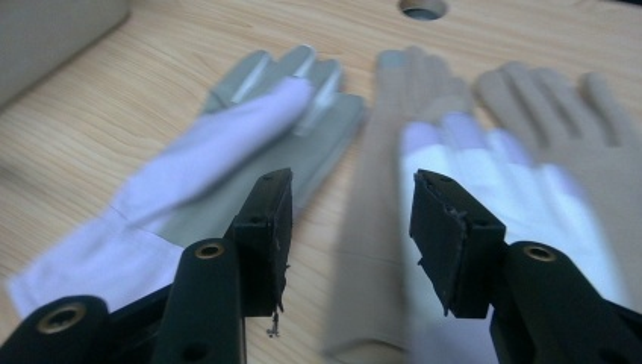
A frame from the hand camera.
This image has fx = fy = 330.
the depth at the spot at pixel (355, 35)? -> 31.3 cm
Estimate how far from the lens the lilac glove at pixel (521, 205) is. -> 16.6 cm
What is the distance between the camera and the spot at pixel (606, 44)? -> 29.6 cm
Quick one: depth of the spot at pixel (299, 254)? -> 20.3 cm
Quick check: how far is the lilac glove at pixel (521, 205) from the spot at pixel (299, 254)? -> 12.5 cm
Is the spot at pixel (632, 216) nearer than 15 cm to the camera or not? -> No
